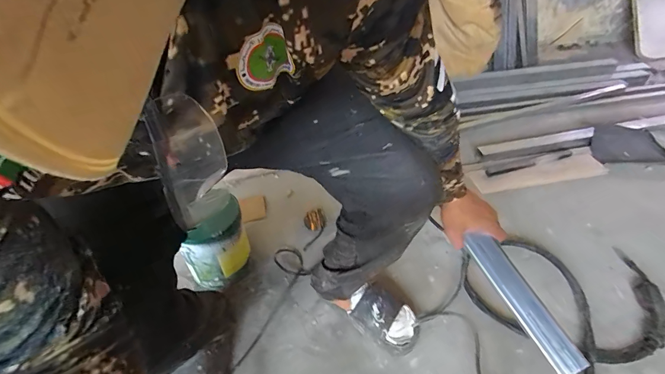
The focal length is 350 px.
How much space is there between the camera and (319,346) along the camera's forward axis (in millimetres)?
801

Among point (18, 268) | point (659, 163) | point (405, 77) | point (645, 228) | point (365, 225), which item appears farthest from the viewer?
point (659, 163)

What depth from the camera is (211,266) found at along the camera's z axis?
84.6cm

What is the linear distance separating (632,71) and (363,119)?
1.74m

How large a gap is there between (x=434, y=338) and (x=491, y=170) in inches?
25.17

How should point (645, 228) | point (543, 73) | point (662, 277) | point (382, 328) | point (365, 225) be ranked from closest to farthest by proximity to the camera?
1. point (365, 225)
2. point (382, 328)
3. point (662, 277)
4. point (645, 228)
5. point (543, 73)

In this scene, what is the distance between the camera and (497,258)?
611 mm

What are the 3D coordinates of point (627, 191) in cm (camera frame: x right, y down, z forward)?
(92.7, 1.4, 109.3)

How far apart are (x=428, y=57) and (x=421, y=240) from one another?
665mm

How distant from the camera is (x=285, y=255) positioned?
0.97 m

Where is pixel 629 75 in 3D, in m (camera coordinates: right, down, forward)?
(1.336, -0.503, 1.565)

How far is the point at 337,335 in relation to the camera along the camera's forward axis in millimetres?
814

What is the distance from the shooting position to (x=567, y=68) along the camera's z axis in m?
1.54

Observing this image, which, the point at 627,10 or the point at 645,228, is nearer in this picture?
the point at 645,228

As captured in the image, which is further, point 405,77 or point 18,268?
point 405,77

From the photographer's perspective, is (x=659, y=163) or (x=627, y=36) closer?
(x=659, y=163)

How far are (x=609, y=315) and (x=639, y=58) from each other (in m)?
1.57

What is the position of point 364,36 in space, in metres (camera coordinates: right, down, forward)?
(0.027, -0.130, 0.300)

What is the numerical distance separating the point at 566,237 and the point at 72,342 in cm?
111.1

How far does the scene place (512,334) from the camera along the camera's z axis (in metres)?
0.78

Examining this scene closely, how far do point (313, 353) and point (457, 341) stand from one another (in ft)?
1.06

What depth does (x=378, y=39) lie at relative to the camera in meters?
0.31

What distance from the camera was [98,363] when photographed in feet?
0.97
